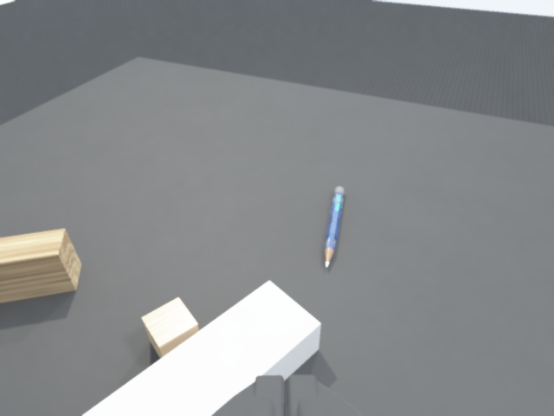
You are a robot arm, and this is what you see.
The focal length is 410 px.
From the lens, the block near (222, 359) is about 272mm away.
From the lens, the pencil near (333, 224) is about 410mm away.
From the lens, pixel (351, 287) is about 361mm away.
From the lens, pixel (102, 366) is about 306mm away.
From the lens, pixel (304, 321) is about 294mm away.
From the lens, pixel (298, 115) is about 616mm away.
